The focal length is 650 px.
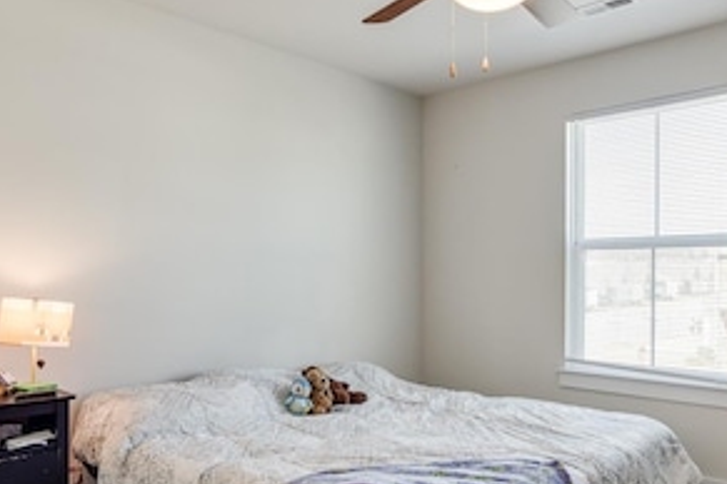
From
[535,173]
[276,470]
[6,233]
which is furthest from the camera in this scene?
[535,173]

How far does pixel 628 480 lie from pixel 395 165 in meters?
2.93

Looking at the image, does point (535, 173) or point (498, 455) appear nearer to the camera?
point (498, 455)

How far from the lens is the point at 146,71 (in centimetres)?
355

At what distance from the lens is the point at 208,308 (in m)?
3.76

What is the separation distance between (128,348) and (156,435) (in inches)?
28.6

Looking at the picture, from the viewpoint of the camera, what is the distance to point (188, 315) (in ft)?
12.0

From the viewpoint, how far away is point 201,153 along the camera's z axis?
3773 millimetres

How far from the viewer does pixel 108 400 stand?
3.07m

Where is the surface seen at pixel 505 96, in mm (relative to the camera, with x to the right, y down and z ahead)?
(1010, -1009, 4575)

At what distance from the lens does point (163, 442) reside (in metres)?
2.74

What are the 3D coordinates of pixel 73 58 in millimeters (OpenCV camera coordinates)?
(-1393, -878, 3288)

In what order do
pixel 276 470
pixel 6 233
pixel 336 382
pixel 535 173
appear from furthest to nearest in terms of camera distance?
pixel 535 173 → pixel 336 382 → pixel 6 233 → pixel 276 470

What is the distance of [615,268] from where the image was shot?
4.04 meters

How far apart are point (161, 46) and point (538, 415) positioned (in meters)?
2.74

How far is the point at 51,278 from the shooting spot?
318 centimetres

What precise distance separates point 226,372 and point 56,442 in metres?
1.01

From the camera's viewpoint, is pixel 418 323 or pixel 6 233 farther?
pixel 418 323

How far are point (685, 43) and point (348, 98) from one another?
2.13 metres

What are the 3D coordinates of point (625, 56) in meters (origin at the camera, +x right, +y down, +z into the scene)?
(1.60, -1.12, 3.95)

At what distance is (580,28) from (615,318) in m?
1.75

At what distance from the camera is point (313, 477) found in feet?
7.16
